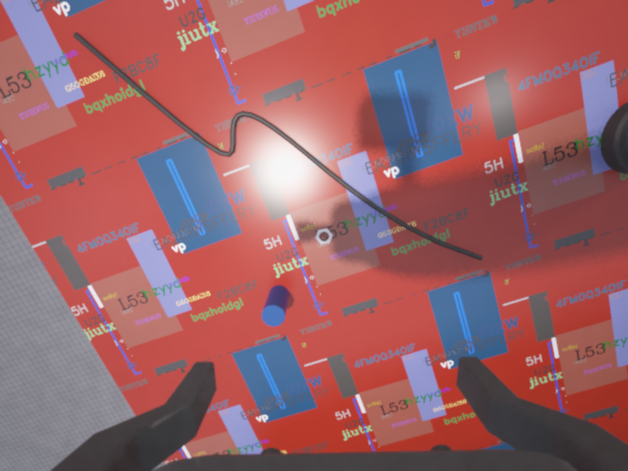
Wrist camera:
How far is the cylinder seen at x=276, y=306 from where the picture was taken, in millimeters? 356 millimeters.
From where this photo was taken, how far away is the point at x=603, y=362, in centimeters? 44.0 centimeters.
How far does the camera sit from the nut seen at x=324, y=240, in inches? 15.3 inches.
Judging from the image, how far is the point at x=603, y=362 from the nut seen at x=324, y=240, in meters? 0.447 meters.
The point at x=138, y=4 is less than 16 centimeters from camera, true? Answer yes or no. No.
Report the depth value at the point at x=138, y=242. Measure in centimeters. 40.0 centimeters.
